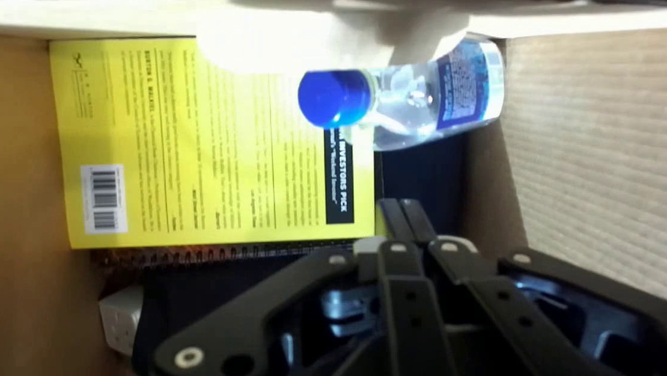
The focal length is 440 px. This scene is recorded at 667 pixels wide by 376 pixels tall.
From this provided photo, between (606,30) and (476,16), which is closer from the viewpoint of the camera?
(476,16)

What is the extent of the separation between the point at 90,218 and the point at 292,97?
0.158 metres

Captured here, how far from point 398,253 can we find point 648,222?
165 mm

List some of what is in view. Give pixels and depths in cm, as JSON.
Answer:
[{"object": "bottle", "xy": [411, 107], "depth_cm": 22.0}, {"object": "white plug block", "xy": [121, 319], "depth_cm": 33.0}, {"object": "spiral notebook", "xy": [213, 253], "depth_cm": 33.2}, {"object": "yellow book", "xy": [177, 152], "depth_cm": 29.4}]

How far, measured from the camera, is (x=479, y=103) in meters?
0.271

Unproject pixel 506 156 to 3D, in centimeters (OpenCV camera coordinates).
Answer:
(12.8, -2.4, 32.9)

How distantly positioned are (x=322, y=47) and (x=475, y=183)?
238 millimetres

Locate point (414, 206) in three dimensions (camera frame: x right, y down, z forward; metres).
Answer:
(0.030, 0.007, 0.163)

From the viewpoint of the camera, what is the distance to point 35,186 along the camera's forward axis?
249mm

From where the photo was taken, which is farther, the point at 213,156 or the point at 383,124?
the point at 213,156

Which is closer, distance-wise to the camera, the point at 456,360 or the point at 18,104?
the point at 456,360

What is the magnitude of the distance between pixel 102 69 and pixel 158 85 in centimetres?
3.6

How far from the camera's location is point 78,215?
0.954ft

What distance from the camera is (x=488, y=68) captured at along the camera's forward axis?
0.922 ft

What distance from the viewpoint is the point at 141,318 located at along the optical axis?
322 mm

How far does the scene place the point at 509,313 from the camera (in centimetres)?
9.4

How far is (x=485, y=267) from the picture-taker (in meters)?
0.121

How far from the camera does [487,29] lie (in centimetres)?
25.1
